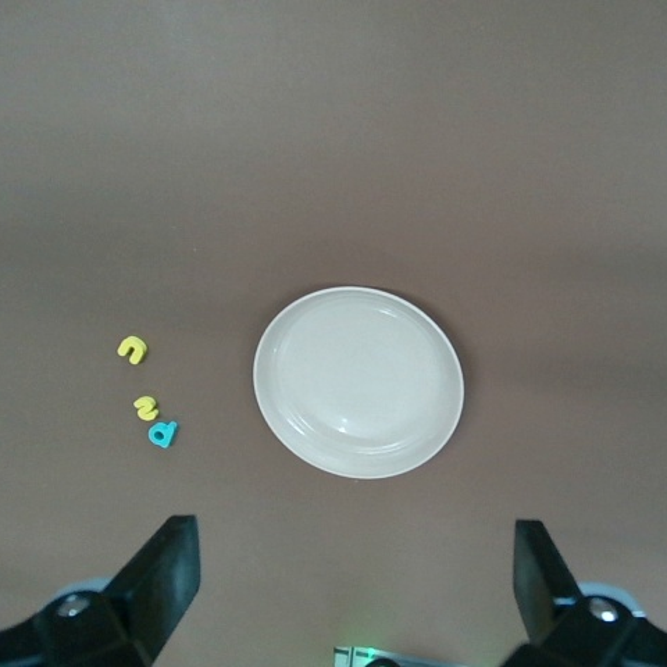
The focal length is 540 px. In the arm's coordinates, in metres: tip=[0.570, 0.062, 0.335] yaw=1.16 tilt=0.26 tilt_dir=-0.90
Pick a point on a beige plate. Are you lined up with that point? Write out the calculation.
Beige plate: at (359, 382)
Spot straight below the gripper: (426, 274)
Error right in the picture ≈ -0.065 m
Error up in the picture ≈ -0.107 m
Picture right, in the arm's axes = (cos(yaw), sin(yaw)) = (cos(1.16), sin(1.16)) = (0.399, 0.917)
Picture up, in the arm's axes = (-sin(yaw), cos(yaw)) = (-0.917, 0.399)
Move = error right × picture right + error up × picture up = -0.065 × (0.399, 0.917) + (-0.107) × (-0.917, 0.399) = (0.072, -0.102) m
New position = tip + move = (0.570, 0.062) + (0.072, -0.102) = (0.642, -0.040) m
Distance to move = √(0.072² + (-0.102)²) = 0.125 m
Lined up (within 0.02 m)? 0.125 ≥ 0.02, so no
